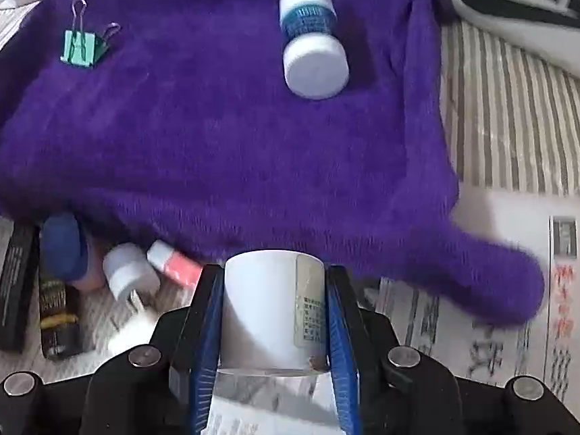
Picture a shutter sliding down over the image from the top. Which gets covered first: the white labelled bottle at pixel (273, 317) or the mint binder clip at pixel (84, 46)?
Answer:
the mint binder clip
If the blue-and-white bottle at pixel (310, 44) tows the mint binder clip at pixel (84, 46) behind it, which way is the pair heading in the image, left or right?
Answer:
right
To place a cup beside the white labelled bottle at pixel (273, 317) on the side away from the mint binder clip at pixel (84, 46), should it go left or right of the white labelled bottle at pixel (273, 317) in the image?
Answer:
right
